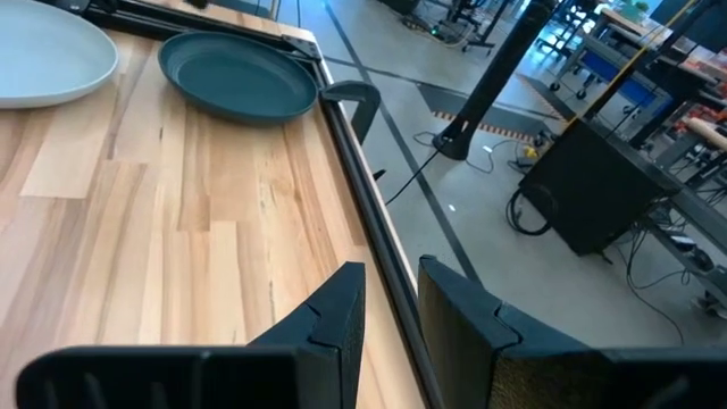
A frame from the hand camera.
Camera-to-surface at (640,65) range?
The surface at (640,65) sits about 225 cm away.
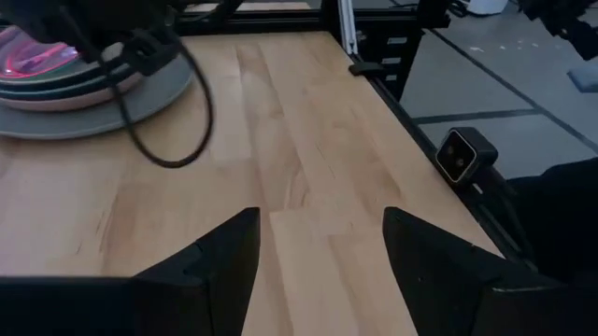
Camera-to-surface at (249,311) range?
The surface at (249,311) sits about 22 cm away.
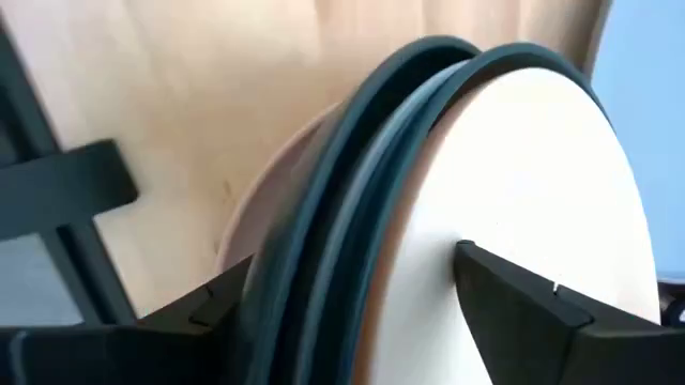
Camera-to-surface at (92,111) range?
The surface at (92,111) sits about 12 cm away.
